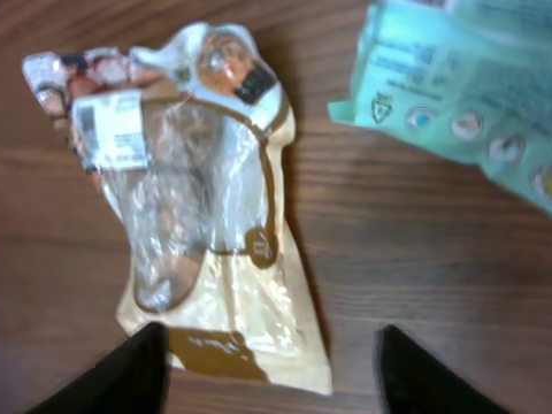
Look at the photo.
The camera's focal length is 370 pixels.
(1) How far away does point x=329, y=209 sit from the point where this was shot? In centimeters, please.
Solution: 20.0
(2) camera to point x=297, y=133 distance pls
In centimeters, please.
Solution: 19.4
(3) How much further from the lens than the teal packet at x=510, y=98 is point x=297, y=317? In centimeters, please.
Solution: 8.2
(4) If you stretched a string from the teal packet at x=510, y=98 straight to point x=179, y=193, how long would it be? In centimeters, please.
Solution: 15.8
